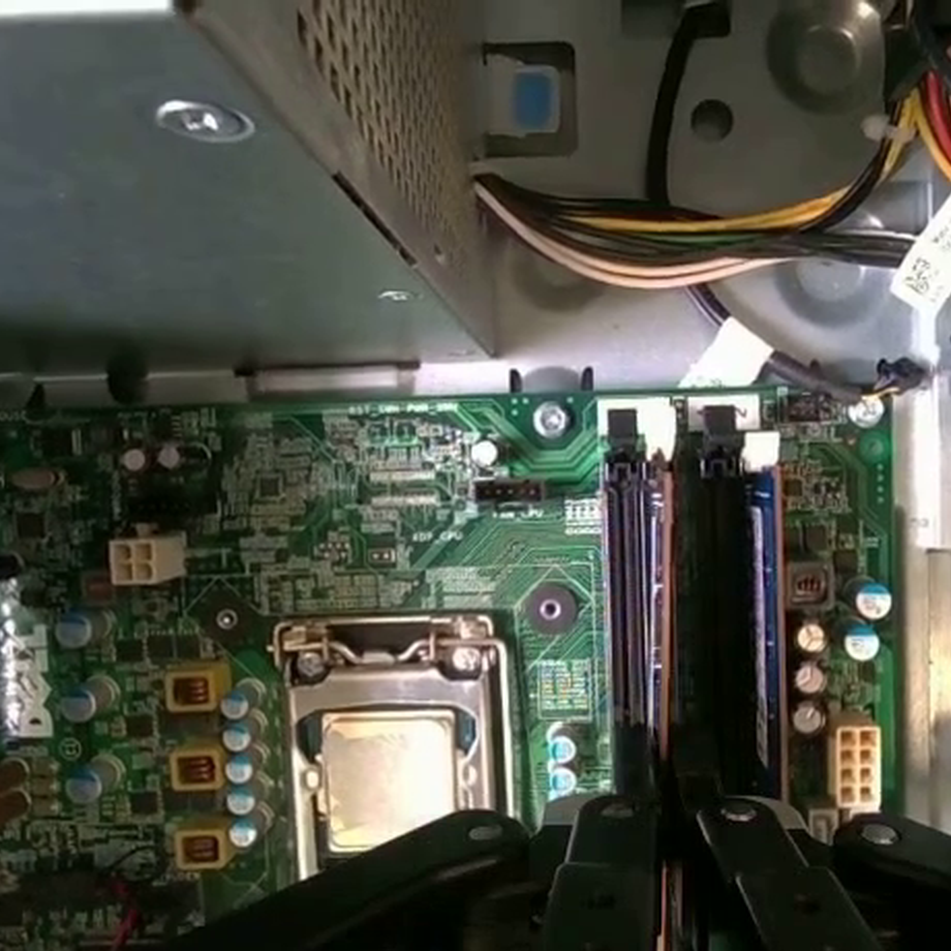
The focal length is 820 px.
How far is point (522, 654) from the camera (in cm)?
18.9
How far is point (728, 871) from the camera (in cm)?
10.0
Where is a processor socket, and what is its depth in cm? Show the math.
Position in the image: (400, 708)
Edge pixels: (293, 749), (508, 726)
Span in pixels = √((508 - 293)² + (749 - 726)²) = 216 px
True span ≈ 4.9 cm
Depth = focal length × true span / span in pixels = 820 × 4.9 / 216 = 18.6 cm
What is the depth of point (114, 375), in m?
0.193
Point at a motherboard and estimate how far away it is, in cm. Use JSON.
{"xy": [249, 641], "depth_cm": 18.8}
